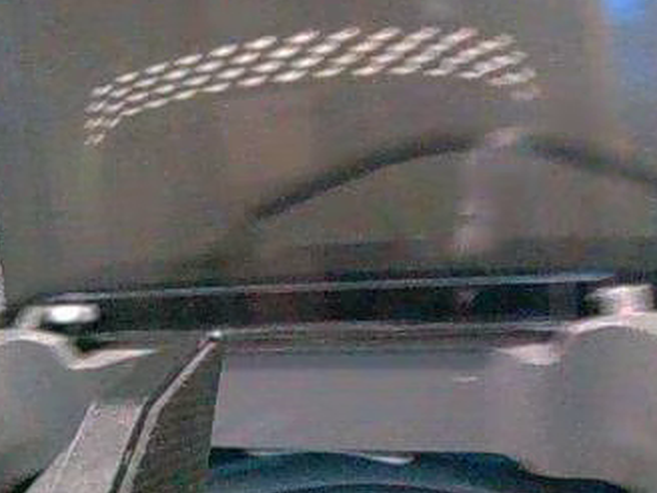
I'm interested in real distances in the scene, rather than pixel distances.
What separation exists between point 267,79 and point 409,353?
174 millimetres

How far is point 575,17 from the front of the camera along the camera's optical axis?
391 mm

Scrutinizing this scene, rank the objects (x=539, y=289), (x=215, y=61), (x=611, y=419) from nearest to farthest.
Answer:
1. (x=611, y=419)
2. (x=539, y=289)
3. (x=215, y=61)

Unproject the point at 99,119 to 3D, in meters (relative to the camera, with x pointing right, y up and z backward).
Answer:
(-0.139, 0.078, -0.507)

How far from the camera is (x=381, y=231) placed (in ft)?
1.522

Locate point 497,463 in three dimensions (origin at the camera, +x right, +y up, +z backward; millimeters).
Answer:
(100, -128, -472)

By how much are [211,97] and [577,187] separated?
21.6cm

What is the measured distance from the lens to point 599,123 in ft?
1.309

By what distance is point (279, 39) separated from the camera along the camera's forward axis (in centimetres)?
45.7

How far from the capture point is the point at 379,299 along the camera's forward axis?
1.493 feet

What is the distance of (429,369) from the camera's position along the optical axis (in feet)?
1.417

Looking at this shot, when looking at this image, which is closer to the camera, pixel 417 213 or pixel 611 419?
pixel 611 419

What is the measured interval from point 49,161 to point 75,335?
11.1cm

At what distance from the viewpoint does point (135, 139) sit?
50.3 cm

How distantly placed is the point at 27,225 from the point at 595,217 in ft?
1.165

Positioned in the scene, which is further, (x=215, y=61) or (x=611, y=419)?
(x=215, y=61)

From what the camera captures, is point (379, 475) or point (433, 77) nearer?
point (433, 77)

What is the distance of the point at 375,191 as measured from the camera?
18.05 inches

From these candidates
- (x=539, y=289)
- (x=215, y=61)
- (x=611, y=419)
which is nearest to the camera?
(x=611, y=419)

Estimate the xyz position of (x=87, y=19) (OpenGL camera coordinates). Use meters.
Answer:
(-0.142, 0.134, -0.492)

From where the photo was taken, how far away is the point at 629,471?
376 mm

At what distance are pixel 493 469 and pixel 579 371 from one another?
0.122m

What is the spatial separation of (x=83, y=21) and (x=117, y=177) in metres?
0.094
